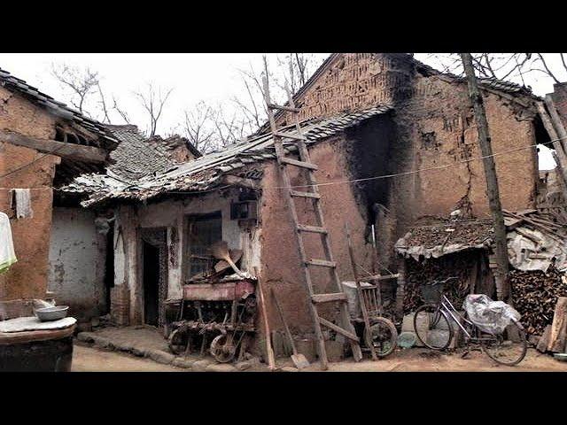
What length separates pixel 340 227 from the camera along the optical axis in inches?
381

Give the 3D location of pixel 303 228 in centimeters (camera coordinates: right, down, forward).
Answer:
(34, 28, 797)

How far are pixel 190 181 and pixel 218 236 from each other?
1.71 m

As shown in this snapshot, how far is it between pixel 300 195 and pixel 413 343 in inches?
133

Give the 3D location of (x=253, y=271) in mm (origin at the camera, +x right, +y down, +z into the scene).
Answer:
(-513, 1019, 7965)

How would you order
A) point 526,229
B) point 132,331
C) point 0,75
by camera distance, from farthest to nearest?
point 132,331 → point 526,229 → point 0,75

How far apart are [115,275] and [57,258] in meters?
1.46

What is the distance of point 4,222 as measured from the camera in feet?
17.8

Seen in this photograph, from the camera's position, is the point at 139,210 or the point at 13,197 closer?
the point at 13,197

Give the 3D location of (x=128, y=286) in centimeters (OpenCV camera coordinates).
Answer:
(-363, 173, 1076)

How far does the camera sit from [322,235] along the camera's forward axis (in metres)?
8.48

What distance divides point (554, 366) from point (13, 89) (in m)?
8.66

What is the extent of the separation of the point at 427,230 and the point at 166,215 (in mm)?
5653

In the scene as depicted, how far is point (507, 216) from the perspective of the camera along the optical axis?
9016mm

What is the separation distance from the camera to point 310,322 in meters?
8.41

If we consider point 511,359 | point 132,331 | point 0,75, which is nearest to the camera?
point 0,75

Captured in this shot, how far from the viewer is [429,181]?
10.7m

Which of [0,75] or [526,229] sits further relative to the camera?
[526,229]

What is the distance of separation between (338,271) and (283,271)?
1763 millimetres

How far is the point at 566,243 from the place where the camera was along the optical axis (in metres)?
7.97

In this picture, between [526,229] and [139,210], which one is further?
[139,210]

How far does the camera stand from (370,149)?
10727 millimetres

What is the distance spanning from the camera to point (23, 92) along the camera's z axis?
6270 millimetres
